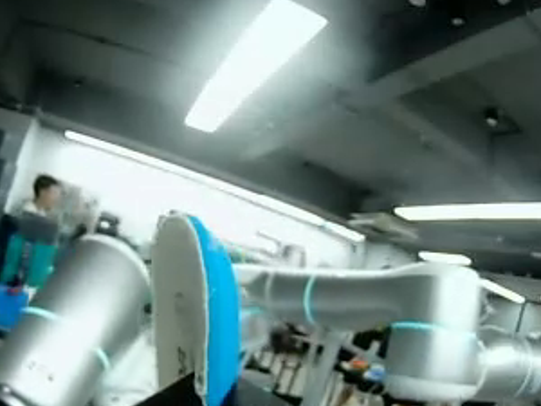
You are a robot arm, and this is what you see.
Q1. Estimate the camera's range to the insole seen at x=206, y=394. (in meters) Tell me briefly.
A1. The distance from the camera to the insole seen at x=206, y=394 is 0.09 m.

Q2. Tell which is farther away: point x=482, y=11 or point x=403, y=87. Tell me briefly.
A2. Ranking point x=482, y=11 and point x=403, y=87 by depth, the farther comes out as point x=403, y=87.

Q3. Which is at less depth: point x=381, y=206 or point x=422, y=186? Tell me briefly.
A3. Of point x=381, y=206 and point x=422, y=186, nearest the camera position is point x=422, y=186.

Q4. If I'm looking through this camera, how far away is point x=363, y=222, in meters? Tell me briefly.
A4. The range from the camera to point x=363, y=222 is 5.09 m.

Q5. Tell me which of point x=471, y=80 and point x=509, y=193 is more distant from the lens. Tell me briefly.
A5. Comparing point x=509, y=193 and point x=471, y=80, the more distant object is point x=509, y=193.

